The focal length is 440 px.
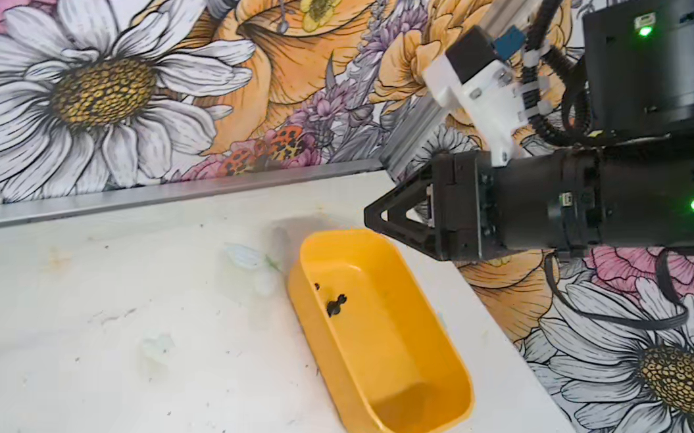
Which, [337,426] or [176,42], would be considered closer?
[176,42]

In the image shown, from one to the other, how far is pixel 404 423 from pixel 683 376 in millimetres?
403

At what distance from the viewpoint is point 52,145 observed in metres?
0.426

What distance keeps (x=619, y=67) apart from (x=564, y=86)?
0.054 metres

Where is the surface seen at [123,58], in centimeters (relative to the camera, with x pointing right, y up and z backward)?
(-21.8, 14.3, -40.8)

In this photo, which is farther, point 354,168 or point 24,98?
point 354,168

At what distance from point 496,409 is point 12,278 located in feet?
1.988

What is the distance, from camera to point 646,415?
697 mm

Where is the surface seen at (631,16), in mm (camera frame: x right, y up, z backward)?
(131, 88, -242)

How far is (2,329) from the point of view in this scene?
35.2 cm

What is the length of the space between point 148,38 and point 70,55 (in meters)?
0.072

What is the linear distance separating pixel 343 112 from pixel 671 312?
51.6cm

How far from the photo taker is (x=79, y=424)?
0.343 meters

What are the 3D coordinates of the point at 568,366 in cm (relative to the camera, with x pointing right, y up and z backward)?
(33.9, -22.4, -75.6)

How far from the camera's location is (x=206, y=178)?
624mm

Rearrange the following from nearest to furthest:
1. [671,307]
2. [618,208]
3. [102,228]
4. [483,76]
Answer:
[618,208]
[483,76]
[102,228]
[671,307]

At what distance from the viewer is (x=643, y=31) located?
0.241 metres

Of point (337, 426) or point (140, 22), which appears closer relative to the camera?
point (140, 22)

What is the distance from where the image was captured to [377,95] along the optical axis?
733 millimetres

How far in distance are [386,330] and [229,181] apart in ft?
0.980

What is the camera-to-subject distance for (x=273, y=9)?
1.579ft

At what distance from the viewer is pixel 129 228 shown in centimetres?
48.7

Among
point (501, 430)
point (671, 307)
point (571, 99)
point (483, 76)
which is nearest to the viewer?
point (571, 99)
